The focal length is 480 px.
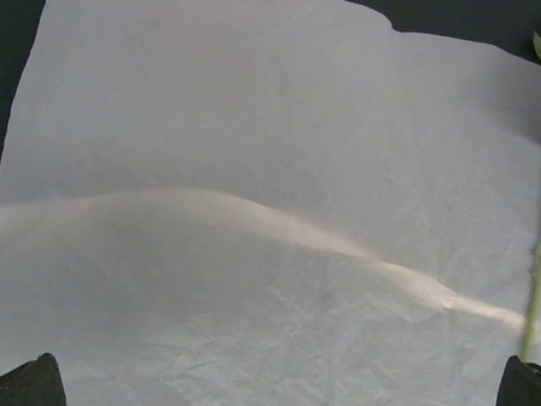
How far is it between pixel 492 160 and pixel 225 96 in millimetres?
225

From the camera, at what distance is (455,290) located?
326 mm

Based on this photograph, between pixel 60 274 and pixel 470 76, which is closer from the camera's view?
pixel 60 274

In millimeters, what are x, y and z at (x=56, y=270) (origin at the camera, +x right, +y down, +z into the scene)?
(-108, 34, 239)

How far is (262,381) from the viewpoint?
259mm

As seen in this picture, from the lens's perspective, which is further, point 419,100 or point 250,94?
point 419,100

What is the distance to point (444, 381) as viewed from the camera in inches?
11.63

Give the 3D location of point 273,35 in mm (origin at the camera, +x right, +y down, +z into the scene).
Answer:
(2, -127, 366)

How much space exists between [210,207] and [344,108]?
0.137 metres

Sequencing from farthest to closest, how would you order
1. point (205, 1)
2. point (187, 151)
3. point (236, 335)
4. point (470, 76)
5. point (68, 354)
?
point (470, 76), point (205, 1), point (187, 151), point (236, 335), point (68, 354)

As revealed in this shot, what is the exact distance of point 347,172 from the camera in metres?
0.335

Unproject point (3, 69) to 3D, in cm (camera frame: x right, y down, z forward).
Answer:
(-16.4, -8.2, 29.5)

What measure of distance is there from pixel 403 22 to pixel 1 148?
0.340 metres

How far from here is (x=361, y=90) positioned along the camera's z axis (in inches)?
14.62

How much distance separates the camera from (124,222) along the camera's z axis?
0.867 ft

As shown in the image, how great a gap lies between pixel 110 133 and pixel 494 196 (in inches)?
11.37

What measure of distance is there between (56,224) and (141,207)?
0.151 ft

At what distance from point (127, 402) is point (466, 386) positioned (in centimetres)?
20.9

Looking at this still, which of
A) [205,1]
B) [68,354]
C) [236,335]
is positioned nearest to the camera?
[68,354]

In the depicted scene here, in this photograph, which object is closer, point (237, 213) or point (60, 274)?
point (60, 274)

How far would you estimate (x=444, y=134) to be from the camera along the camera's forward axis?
38.2 centimetres

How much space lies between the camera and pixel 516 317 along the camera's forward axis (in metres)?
0.332

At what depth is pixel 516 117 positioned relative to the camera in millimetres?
420
